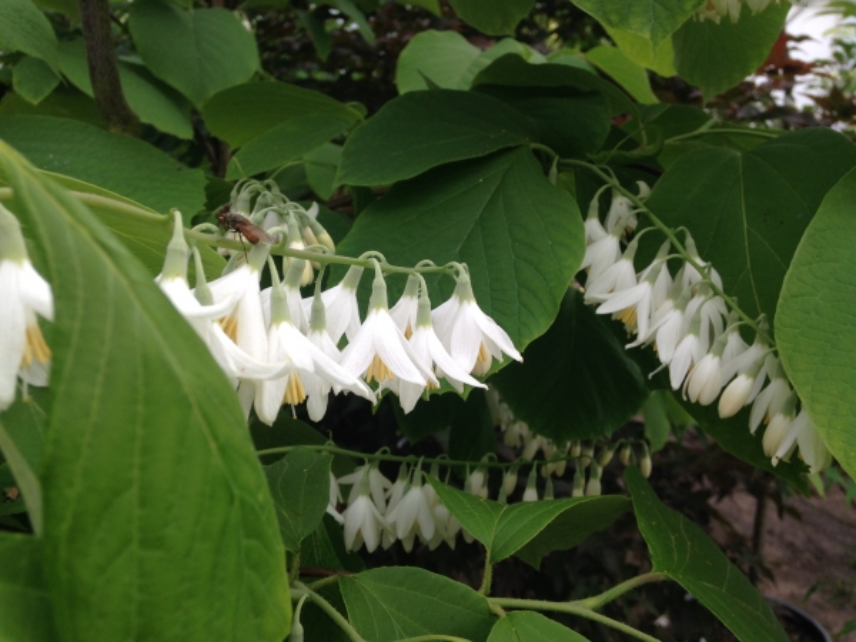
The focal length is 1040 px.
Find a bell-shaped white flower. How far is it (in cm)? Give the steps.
Pixel: (384, 345)
Edge pixels: (375, 264), (398, 378)
Apparent span = sqrt((398 - 375)**2 + (378 - 264)**2) = 116 px
Physical span ~ 2.0 cm
Distance = focal length * physical span / apparent span = 1040 * 2.0 / 116 = 17.9 cm
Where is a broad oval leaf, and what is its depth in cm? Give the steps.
Pixel: (484, 234)
Edge pixels: (370, 206), (578, 263)
Apparent span = sqrt((578 - 370)**2 + (263 - 206)**2) = 216 px
Physical span ~ 5.0 cm
Distance = focal length * physical span / apparent span = 1040 * 5.0 / 216 = 24.1 cm
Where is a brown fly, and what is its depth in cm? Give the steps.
Pixel: (243, 227)
Edge pixels: (217, 214), (273, 243)
Apparent span = sqrt((273 - 217)**2 + (243 - 214)**2) = 63 px
Physical span ~ 1.0 cm
Distance = focal length * physical span / apparent span = 1040 * 1.0 / 63 = 16.5 cm
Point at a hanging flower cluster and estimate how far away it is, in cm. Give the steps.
Pixel: (318, 324)
Edge pixels: (159, 278), (521, 358)
Apparent span = sqrt((521 - 159)**2 + (358 - 278)**2) = 371 px
Physical span ~ 6.2 cm
Distance = focal length * physical span / apparent span = 1040 * 6.2 / 371 = 17.4 cm
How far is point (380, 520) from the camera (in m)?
0.29
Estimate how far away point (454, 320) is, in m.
0.19
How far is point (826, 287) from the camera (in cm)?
21.5
